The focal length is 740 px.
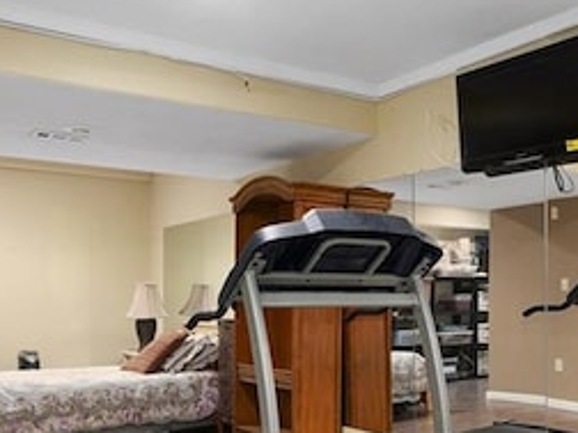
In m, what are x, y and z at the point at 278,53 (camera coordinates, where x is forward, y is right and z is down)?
(4.48, -0.04, -0.92)

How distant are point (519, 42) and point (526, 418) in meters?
2.05

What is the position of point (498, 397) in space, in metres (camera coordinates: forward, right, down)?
(4.17, 1.24, 1.07)

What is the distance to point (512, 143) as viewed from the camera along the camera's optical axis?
3.94m

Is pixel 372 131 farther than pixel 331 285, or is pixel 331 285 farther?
pixel 372 131

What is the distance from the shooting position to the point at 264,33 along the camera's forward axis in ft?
13.7

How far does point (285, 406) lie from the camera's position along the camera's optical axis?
5.48 meters

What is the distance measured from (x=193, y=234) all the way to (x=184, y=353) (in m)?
2.37

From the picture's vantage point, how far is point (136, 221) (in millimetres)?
9220

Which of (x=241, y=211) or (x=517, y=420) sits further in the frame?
(x=241, y=211)

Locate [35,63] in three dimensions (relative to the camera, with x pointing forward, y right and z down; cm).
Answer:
(405, -127, -76)

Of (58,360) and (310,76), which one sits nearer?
(310,76)

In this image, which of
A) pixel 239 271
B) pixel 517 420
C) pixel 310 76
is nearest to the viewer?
pixel 239 271

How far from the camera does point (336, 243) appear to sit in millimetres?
2849

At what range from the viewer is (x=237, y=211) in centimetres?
582

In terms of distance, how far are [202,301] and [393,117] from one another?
3.65 m

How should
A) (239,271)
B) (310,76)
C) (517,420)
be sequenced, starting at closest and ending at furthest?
(239,271) → (517,420) → (310,76)

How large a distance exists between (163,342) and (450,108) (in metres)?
3.26

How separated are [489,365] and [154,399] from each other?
9.17 feet

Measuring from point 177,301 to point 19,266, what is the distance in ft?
5.61

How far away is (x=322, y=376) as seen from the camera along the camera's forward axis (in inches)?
198

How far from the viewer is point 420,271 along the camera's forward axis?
319 centimetres

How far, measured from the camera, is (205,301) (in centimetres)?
789
